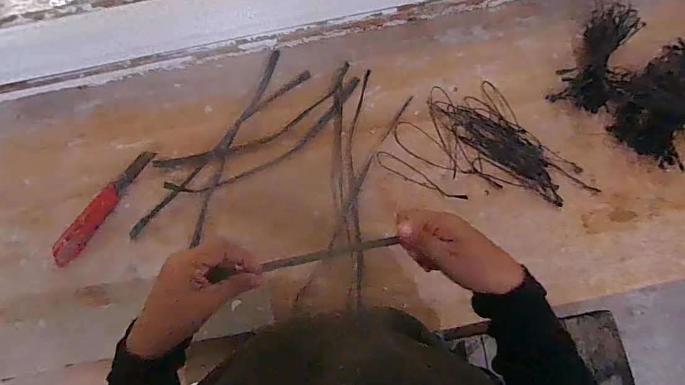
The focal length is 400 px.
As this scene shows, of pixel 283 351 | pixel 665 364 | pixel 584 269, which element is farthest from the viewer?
pixel 665 364

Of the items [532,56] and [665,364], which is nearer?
[532,56]

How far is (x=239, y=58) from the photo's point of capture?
24.19 inches

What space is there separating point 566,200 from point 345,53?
39.3 centimetres

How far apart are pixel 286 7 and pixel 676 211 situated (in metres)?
0.631

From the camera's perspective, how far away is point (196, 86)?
620mm

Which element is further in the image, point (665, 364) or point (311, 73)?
point (665, 364)

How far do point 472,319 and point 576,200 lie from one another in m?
0.232

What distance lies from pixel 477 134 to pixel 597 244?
22.7 centimetres

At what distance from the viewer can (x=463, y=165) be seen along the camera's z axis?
585mm

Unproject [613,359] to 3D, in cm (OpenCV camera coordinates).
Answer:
(51.0, 31.4, 75.1)

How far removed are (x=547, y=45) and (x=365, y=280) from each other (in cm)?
46.1

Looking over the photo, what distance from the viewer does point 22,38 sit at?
57.3cm

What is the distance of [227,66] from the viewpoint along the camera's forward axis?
0.619 m

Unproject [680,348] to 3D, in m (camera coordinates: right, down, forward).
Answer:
(1.039, 0.477, 1.227)

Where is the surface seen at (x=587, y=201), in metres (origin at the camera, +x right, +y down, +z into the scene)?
(0.353, 0.013, 0.576)

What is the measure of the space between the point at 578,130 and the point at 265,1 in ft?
1.633

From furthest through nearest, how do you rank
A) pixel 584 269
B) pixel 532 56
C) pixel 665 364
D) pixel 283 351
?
pixel 665 364 → pixel 532 56 → pixel 584 269 → pixel 283 351

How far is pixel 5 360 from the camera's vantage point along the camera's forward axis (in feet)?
1.658

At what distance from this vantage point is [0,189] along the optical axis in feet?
1.917

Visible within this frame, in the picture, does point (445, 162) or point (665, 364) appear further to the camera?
point (665, 364)

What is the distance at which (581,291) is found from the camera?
0.557m

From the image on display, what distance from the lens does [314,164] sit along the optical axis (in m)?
0.586
